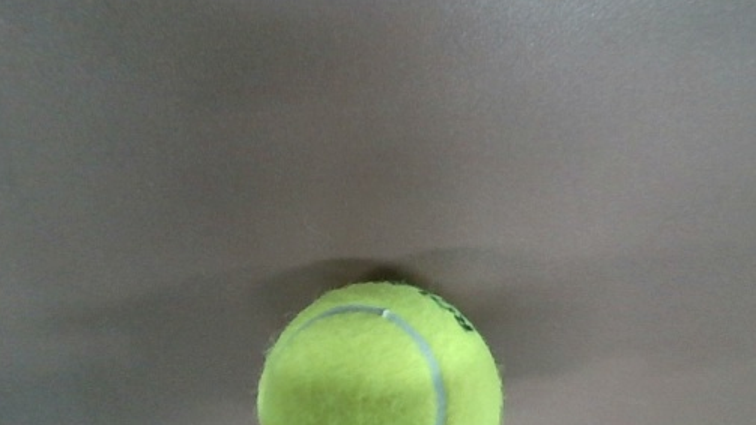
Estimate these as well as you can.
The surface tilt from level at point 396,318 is 73 deg.
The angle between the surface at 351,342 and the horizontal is 60 deg.
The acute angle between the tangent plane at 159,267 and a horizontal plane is 0 deg.
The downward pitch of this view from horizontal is 70 deg.
